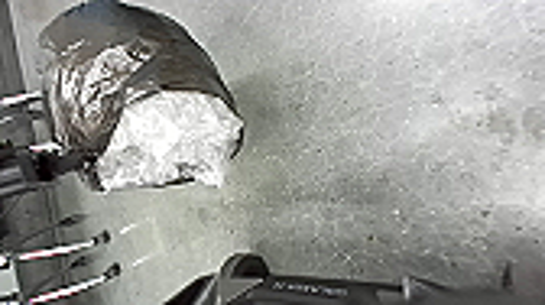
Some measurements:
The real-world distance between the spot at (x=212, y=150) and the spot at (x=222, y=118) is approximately 5 centimeters.
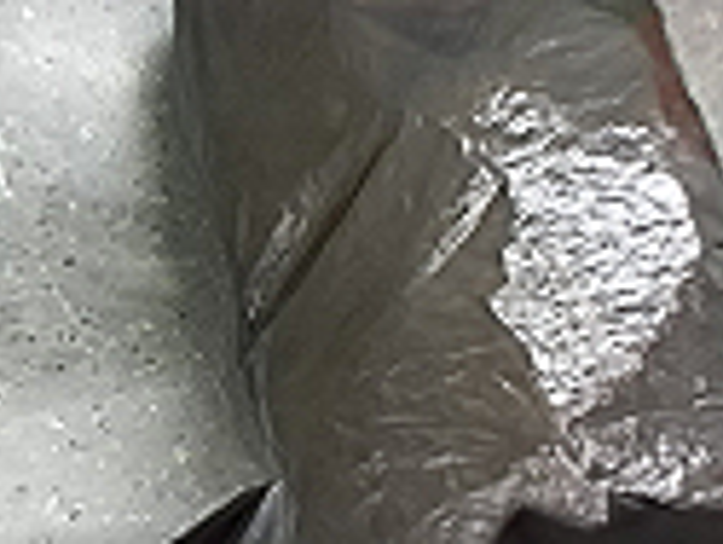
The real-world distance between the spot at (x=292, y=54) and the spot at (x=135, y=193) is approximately 16 centimeters.
